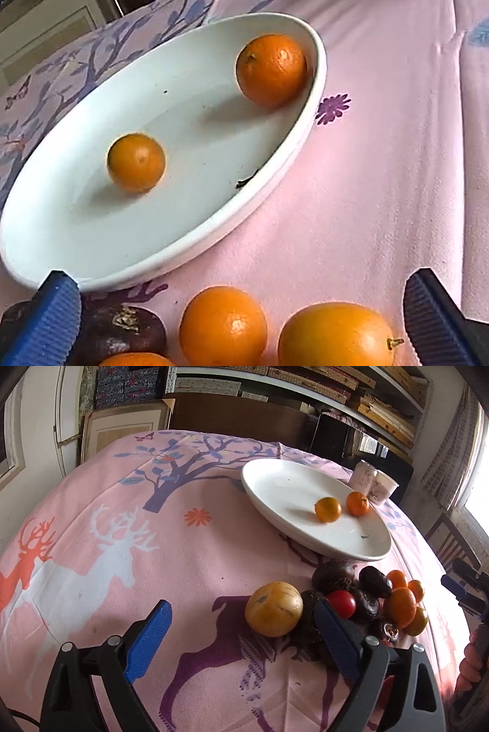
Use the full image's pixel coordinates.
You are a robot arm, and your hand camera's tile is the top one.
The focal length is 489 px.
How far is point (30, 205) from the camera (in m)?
0.34
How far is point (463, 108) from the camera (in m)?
0.23
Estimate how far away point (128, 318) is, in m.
0.22
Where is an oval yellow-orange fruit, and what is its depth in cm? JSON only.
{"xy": [336, 349], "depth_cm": 14.6}
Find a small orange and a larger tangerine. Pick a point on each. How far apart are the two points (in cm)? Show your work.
Small orange: at (136, 163), depth: about 29.8 cm
Larger tangerine: at (271, 70), depth: about 29.5 cm
Difference in the image plane: about 10.0 cm
Depth difference = 29.8 - 29.5 = 0.3 cm
Distance = sqrt(difference in the image plane^2 + depth difference^2) = sqrt(10.0^2 + 0.3^2) = 10.0 cm
